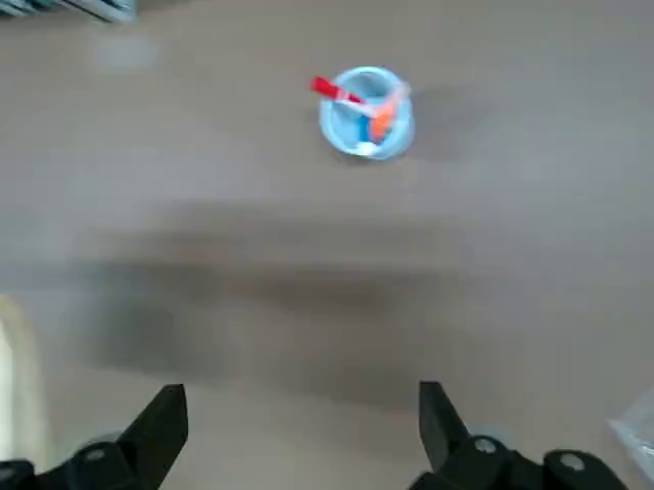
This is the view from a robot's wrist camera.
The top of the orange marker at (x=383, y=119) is 0.107m above the tabletop.
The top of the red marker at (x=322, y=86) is 0.128m above the tabletop.
